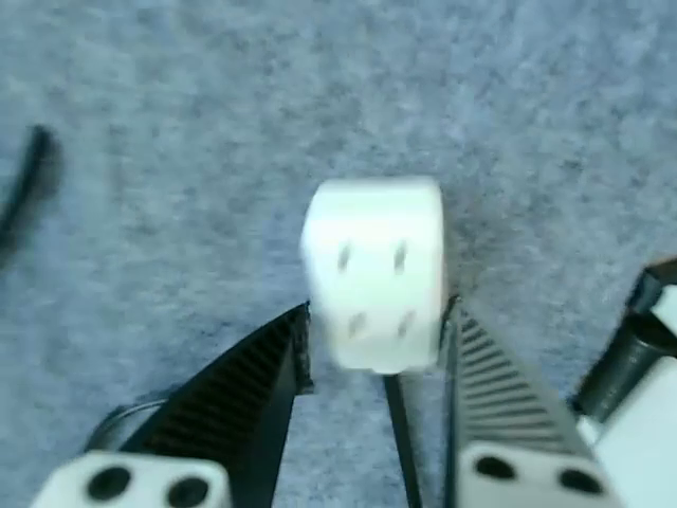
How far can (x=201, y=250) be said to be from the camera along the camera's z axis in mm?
122

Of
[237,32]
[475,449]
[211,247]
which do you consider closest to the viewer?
[475,449]

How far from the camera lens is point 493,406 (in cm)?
8.9

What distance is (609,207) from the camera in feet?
0.417

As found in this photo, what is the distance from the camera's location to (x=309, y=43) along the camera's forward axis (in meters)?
0.101

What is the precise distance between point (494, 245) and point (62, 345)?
122 millimetres

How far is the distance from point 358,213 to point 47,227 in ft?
0.248

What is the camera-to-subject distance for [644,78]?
0.365ft

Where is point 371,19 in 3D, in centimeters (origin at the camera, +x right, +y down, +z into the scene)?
(0.7, -4.9, 10.0)

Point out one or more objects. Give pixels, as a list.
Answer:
- cord (400, 430)
- socket (376, 276)

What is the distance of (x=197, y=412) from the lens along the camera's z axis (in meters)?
0.091

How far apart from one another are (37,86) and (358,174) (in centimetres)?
7.1

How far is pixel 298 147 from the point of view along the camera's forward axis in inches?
4.39

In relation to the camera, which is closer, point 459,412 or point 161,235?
point 459,412

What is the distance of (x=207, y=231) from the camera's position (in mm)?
120

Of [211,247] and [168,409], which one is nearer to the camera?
[168,409]

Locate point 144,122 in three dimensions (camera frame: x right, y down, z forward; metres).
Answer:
(-0.042, -0.030, 0.105)
